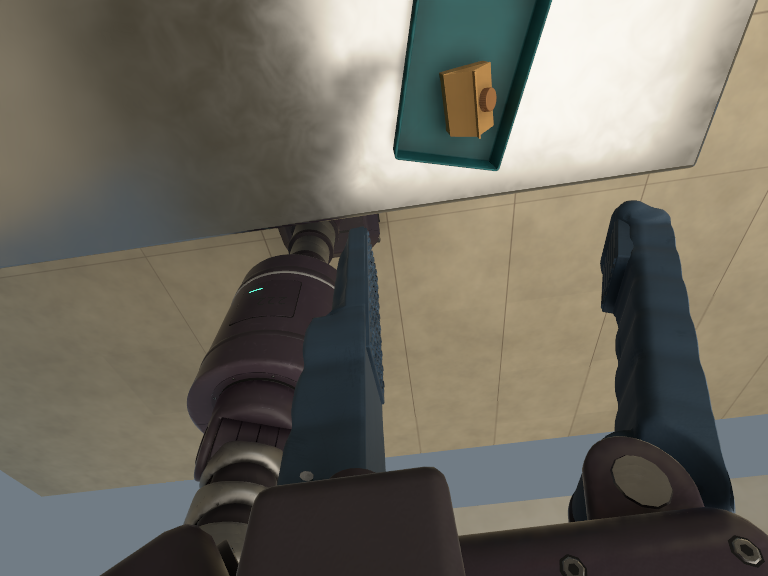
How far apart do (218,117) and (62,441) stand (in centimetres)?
323.7

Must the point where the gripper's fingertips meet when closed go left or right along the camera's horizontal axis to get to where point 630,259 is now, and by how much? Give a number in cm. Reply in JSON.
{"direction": "right", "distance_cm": 10.3}

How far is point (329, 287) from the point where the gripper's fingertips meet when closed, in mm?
599

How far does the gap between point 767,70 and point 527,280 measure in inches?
47.42

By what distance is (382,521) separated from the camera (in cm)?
5.1

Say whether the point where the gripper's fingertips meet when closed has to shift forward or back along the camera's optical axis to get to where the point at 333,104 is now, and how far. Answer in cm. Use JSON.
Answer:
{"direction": "forward", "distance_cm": 37.3}

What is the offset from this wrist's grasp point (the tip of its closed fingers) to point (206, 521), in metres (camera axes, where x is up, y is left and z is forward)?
(-0.299, 0.206, 0.221)

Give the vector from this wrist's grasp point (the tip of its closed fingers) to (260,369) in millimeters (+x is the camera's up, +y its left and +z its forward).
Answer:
(-152, 194, 372)

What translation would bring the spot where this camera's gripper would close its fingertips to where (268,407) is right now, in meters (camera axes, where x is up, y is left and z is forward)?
(-0.205, 0.173, 0.345)

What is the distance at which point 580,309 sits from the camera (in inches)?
81.17

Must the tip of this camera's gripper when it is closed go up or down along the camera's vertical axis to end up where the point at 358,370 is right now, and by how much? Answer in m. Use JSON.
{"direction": "down", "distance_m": 0.045}

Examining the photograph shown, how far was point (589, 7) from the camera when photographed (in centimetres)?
51.6

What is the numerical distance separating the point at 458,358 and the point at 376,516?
230.0cm

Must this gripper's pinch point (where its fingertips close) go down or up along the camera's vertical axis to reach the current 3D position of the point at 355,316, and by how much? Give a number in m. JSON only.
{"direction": "down", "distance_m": 0.031}

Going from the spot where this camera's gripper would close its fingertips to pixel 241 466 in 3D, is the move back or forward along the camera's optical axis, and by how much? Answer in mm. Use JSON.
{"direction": "forward", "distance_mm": 287}

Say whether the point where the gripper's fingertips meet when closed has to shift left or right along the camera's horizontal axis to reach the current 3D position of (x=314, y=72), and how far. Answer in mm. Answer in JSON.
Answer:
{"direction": "left", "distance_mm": 102}

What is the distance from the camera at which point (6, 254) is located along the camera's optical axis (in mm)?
708

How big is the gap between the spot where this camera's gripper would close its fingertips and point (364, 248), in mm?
29

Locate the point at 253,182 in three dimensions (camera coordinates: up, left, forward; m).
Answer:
(0.192, 0.238, 0.644)

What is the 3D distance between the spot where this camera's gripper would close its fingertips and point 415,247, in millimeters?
1588
